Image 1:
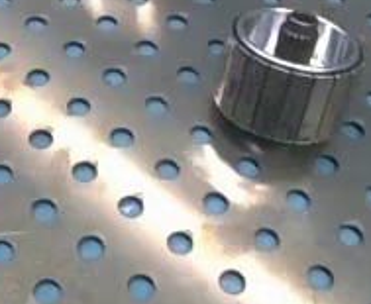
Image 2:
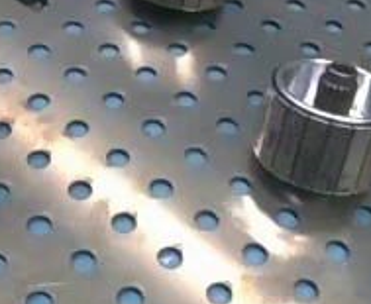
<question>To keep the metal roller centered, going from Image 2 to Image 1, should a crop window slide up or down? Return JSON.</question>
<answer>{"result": "up"}</answer>
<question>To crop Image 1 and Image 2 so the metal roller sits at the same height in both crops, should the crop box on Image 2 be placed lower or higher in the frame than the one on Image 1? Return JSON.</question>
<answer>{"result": "lower"}</answer>
